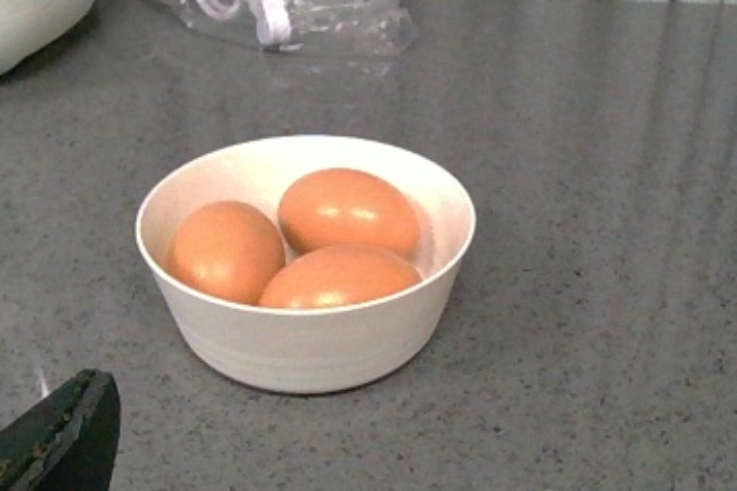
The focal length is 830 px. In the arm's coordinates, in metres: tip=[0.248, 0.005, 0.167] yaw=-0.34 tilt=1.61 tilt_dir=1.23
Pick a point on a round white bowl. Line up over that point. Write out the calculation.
Round white bowl: pixel (305, 328)
Spot straight below the gripper: below the image
Gap right in the image ≈ -0.030 m
Gap up in the image ≈ 0.126 m
Image right, in the arm's axes = (cos(yaw), sin(yaw)) = (cos(-0.34), sin(-0.34)) = (0.943, -0.333)
Image up, in the arm's axes = (-sin(yaw), cos(yaw)) = (0.333, 0.943)
Move = gap right × image right + gap up × image up = -0.030 × (0.943, -0.333) + 0.126 × (0.333, 0.943) = (0.014, 0.129) m
Target = tip + move = (0.248, 0.005) + (0.014, 0.129) = (0.262, 0.134) m
Length of the move = √(0.014² + 0.129²) = 0.130 m
Already lined up (within 0.02 m)? 0.130 ≥ 0.02, so no
